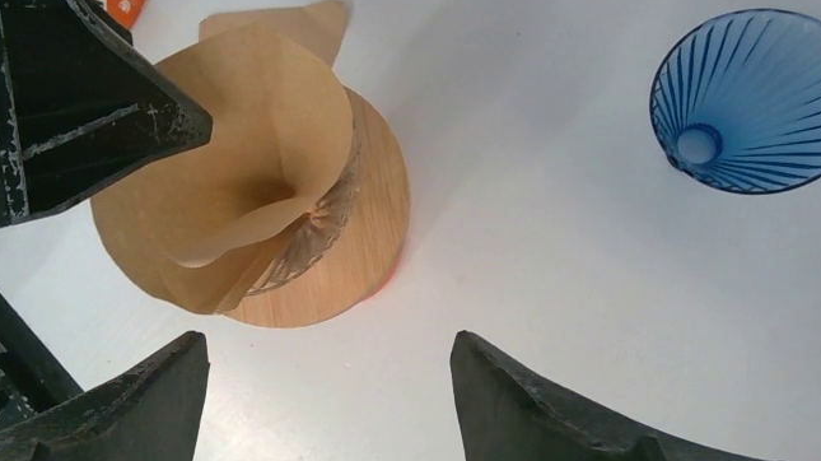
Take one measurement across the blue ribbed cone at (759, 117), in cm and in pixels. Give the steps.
Real span: about 9.4 cm
Endpoints: (759, 9), (759, 194)
Apparent span = 194 - 9 = 185 px
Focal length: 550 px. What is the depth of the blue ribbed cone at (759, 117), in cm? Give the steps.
Depth = focal length * real span / apparent span = 550 * 9.4 / 185 = 27.9 cm
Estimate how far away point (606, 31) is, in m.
0.363
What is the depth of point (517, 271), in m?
0.363
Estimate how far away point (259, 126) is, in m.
0.221
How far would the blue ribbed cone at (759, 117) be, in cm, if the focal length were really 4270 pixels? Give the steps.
Depth = focal length * real span / apparent span = 4270 * 9.4 / 185 = 217.0 cm
